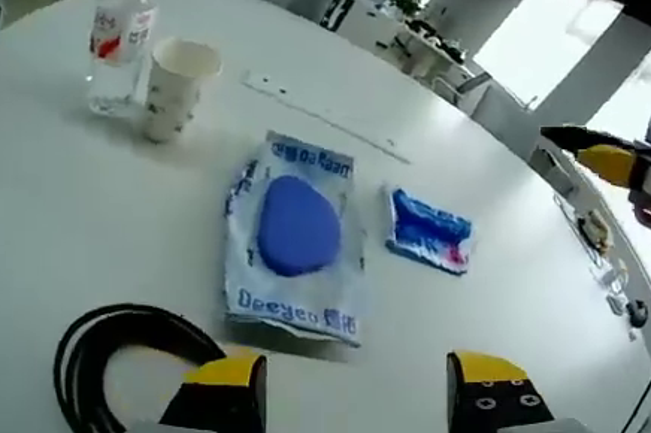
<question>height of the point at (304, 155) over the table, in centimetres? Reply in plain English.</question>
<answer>Its height is 1.9 cm.</answer>
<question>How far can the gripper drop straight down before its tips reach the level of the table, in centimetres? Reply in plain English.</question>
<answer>I'd estimate 9.3 cm.</answer>
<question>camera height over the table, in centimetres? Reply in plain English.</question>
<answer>The camera is at 19.9 cm.</answer>
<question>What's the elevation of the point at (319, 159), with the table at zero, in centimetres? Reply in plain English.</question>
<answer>It's 2.1 cm up.</answer>
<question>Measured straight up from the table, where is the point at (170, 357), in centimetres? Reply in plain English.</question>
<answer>Its height is 0.0 cm.</answer>
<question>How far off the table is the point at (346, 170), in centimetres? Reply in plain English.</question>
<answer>Its height is 2.1 cm.</answer>
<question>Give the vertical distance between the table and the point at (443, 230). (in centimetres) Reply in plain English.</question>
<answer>It's 2.1 cm up.</answer>
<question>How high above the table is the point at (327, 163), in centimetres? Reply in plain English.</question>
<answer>It's 2.0 cm up.</answer>
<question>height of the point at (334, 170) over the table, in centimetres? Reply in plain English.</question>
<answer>Its height is 1.7 cm.</answer>
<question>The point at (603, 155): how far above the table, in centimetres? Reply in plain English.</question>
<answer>It's 21.6 cm up.</answer>
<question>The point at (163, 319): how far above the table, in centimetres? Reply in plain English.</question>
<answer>Its height is 1.6 cm.</answer>
